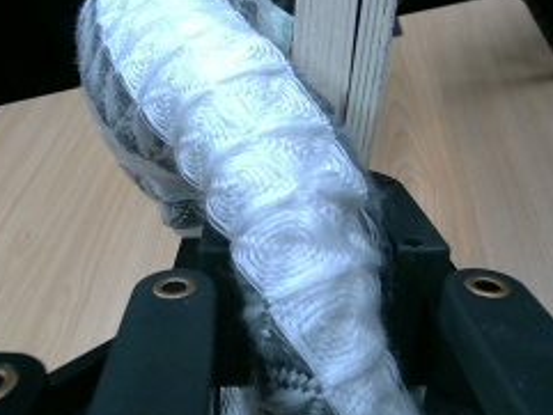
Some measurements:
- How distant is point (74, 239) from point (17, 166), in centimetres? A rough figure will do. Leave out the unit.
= 16
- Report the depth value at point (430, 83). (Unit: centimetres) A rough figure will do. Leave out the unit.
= 40
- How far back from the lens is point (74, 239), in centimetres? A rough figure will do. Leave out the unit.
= 38
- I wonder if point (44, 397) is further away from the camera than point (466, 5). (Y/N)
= N
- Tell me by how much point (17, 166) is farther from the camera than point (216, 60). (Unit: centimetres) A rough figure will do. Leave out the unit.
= 40
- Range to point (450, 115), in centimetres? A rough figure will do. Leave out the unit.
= 36
